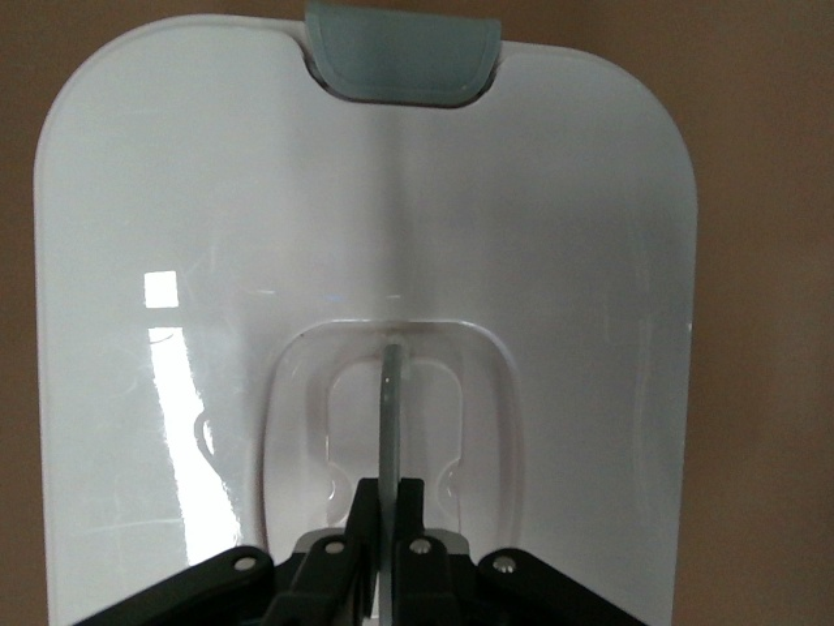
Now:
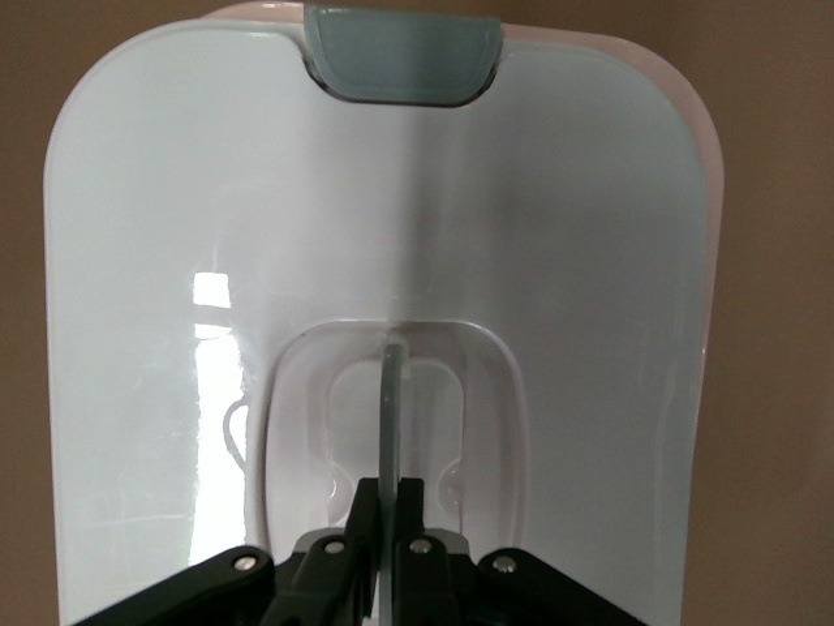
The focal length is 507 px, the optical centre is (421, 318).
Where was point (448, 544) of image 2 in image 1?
on the gripper
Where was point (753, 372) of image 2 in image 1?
[698, 343]
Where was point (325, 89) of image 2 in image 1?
moved
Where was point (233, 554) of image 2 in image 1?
on the gripper
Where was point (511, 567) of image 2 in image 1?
on the gripper
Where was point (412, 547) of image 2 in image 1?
on the gripper
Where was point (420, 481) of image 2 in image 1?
on the gripper
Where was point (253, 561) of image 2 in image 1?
on the gripper
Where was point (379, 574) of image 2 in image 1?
on the gripper
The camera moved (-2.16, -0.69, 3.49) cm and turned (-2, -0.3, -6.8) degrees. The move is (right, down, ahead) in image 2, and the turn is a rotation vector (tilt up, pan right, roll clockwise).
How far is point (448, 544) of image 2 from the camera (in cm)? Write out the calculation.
In image 1: it moves with the camera, so can't triangulate
Depth by eye ≈ 12.7 cm
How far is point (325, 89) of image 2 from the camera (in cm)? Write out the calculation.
In image 1: it moved, so can't triangulate
Depth by eye ≈ 18.1 cm
